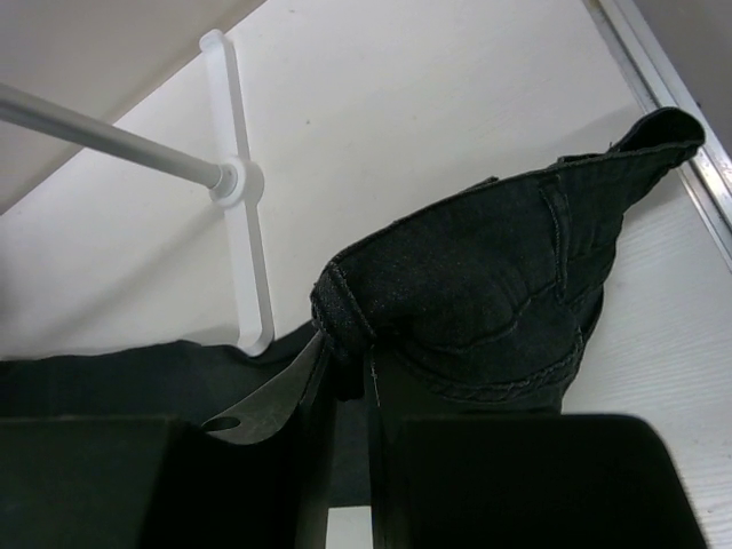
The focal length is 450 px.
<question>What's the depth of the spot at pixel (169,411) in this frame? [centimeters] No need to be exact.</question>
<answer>I'd estimate 48 cm.</answer>
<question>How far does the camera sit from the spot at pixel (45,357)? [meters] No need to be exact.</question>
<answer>Approximately 0.63 m.</answer>
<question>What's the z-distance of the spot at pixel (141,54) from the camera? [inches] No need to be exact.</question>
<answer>21 in or so.</answer>
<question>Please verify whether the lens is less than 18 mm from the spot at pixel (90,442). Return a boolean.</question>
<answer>False</answer>
